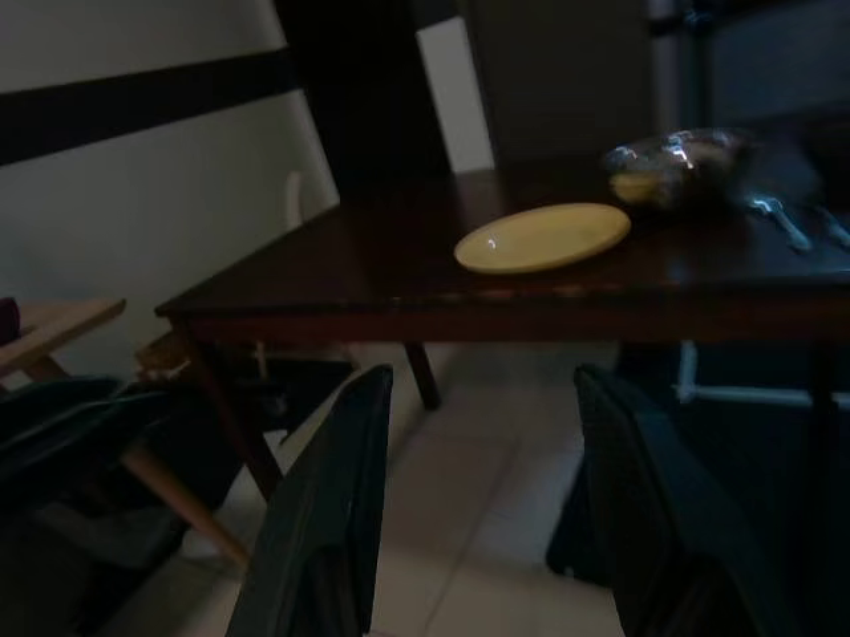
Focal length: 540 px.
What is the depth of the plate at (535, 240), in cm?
60.5
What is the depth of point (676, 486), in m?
0.072
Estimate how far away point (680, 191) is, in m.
0.585
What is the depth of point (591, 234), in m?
0.612
